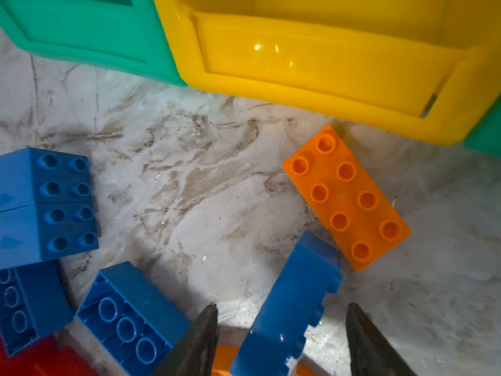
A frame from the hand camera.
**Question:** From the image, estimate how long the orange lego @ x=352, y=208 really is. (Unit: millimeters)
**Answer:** 63 mm

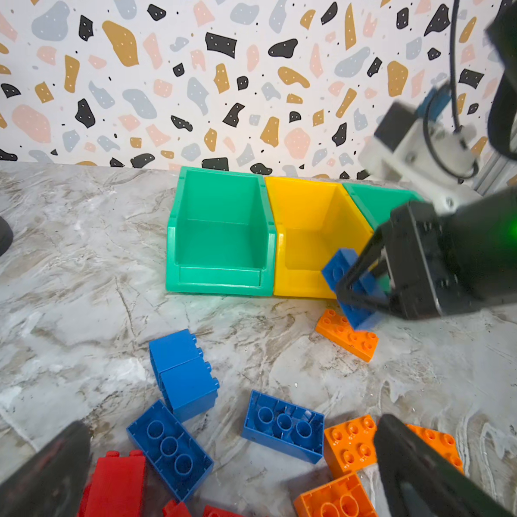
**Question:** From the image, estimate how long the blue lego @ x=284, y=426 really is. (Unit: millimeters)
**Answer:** 64 mm

